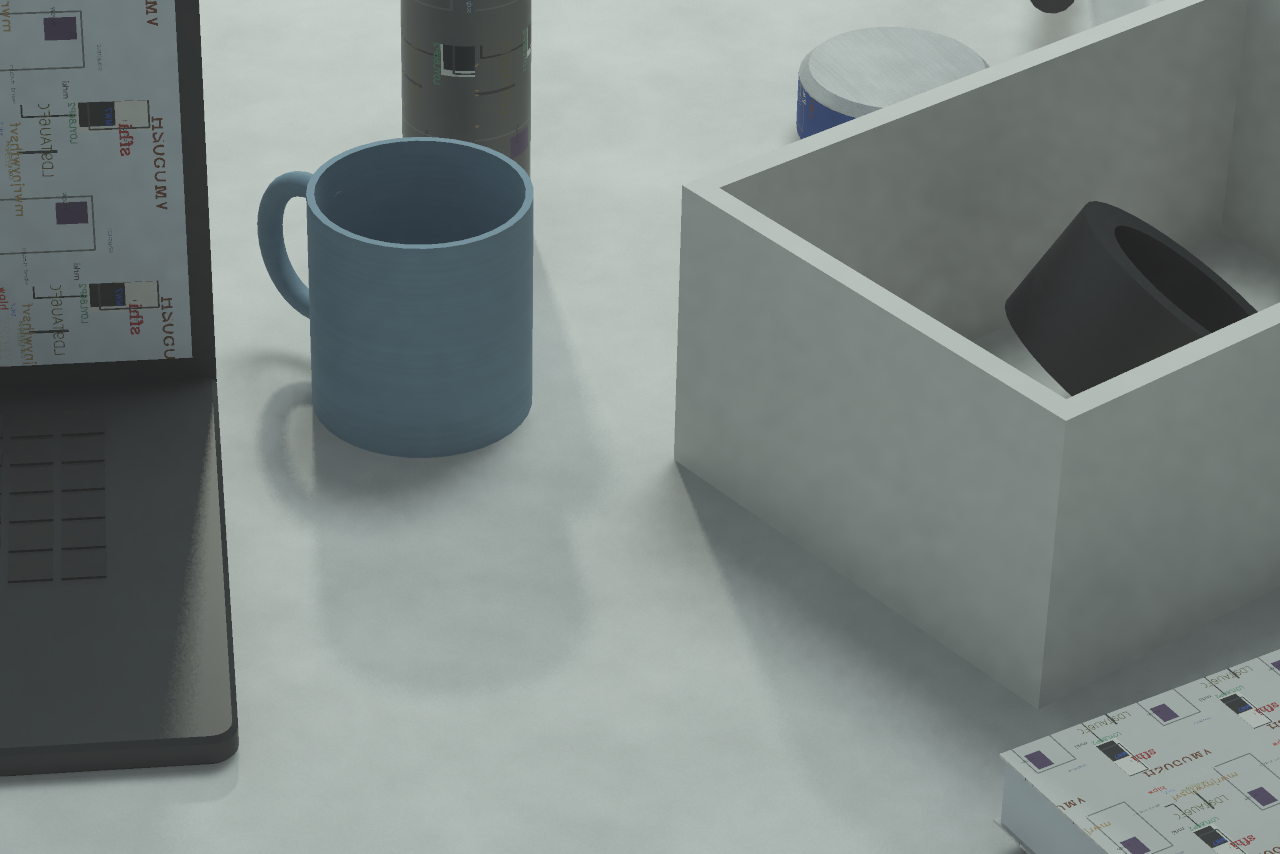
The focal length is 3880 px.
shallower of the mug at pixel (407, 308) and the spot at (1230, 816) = the spot at (1230, 816)
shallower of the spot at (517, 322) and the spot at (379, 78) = the spot at (517, 322)
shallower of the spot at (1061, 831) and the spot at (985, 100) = the spot at (1061, 831)
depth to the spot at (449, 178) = 151 cm
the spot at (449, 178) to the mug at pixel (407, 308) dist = 8 cm
